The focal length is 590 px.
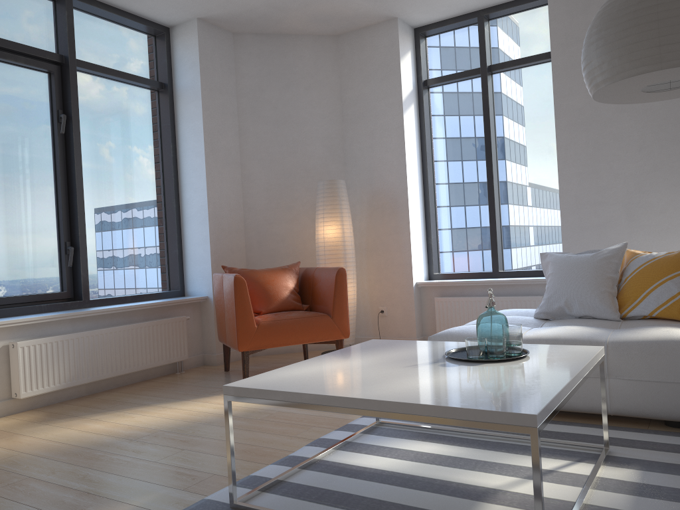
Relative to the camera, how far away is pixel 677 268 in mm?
3167

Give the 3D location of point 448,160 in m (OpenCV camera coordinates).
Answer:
(1.03, -0.90, 5.59)

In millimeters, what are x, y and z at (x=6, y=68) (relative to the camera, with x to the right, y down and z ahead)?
(-2339, -1310, 4128)

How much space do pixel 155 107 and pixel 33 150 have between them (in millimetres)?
1258

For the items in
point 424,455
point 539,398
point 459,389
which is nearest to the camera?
point 539,398

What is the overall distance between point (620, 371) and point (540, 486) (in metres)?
1.46

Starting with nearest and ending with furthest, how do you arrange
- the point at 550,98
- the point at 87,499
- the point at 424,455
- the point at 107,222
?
the point at 87,499 < the point at 424,455 < the point at 107,222 < the point at 550,98

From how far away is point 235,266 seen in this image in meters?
5.32

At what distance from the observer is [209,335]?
5101 millimetres

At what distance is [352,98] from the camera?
18.3ft

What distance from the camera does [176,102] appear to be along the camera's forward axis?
523 cm

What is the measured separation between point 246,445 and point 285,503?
776 millimetres

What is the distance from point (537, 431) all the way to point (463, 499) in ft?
2.21

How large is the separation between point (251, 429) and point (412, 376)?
135cm

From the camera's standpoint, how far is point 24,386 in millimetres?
3702

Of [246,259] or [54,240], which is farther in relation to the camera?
[246,259]

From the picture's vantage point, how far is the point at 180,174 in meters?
5.23

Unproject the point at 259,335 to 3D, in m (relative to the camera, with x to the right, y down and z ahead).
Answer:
(-0.56, 0.56, 4.12)

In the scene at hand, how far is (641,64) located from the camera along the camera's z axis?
209cm

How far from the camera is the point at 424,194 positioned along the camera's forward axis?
18.4 feet

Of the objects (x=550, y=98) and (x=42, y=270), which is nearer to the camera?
(x=42, y=270)

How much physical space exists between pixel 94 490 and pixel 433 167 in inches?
166

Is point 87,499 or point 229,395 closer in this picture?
point 229,395
